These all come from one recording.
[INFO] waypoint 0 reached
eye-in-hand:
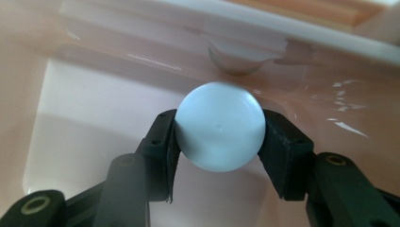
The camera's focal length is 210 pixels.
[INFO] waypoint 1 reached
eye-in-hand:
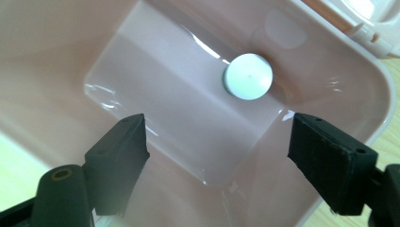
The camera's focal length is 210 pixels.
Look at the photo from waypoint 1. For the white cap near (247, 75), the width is 4.1 centimeters.
